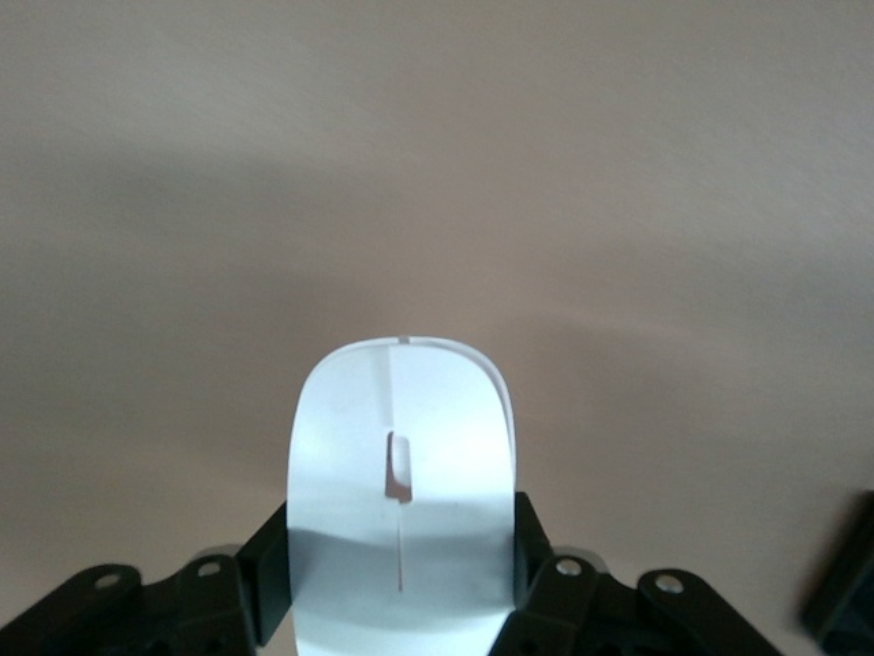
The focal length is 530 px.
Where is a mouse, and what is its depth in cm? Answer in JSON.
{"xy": [402, 454], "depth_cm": 12.5}
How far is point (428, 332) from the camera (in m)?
0.25
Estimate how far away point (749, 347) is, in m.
0.23
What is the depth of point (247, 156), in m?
0.24
